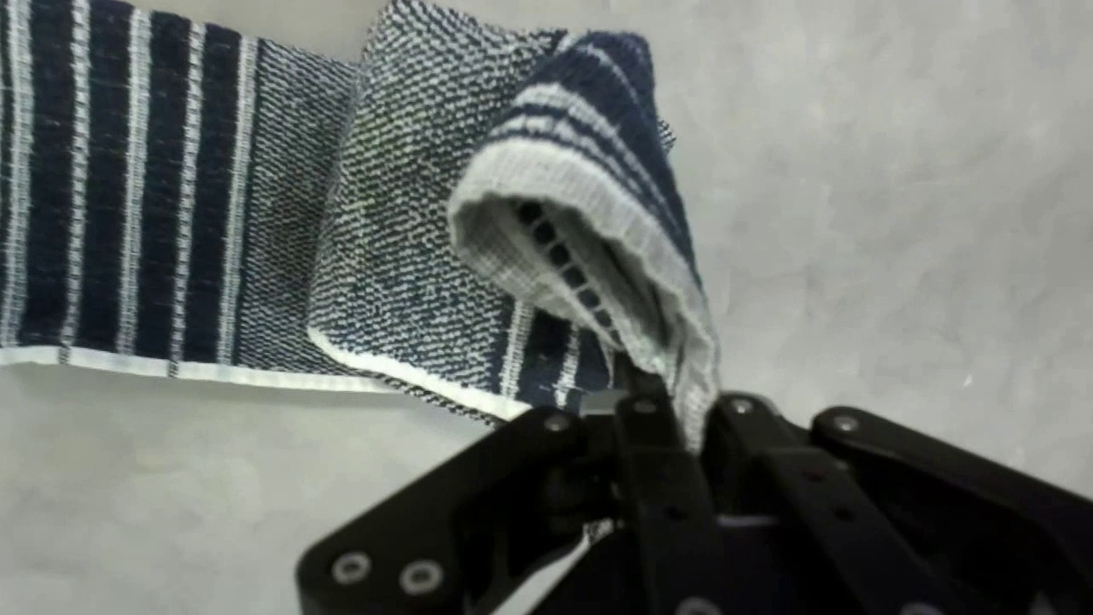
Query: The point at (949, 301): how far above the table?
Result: 0.0 centimeters
